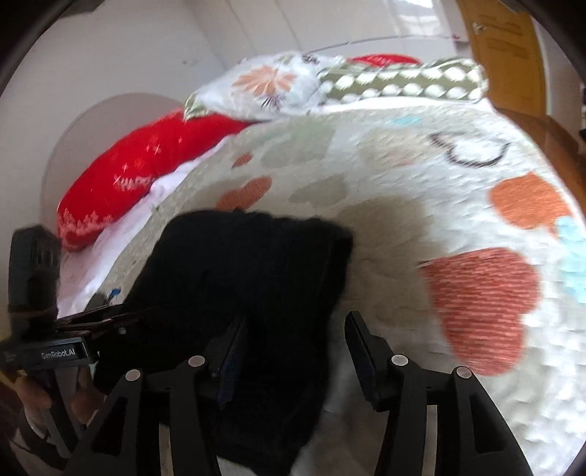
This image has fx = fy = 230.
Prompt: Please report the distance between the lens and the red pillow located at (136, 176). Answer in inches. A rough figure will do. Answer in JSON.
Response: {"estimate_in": 22}

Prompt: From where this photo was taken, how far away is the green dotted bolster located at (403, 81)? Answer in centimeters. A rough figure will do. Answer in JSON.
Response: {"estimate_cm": 33}

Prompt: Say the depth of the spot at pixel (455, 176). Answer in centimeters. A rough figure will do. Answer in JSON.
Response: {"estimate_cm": 17}

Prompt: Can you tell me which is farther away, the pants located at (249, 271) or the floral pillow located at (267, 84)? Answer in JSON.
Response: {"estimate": "floral pillow"}

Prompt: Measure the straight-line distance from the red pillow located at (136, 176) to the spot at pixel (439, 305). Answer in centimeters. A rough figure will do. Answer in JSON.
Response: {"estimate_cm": 82}

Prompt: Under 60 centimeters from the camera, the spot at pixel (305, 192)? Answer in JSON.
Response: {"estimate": true}

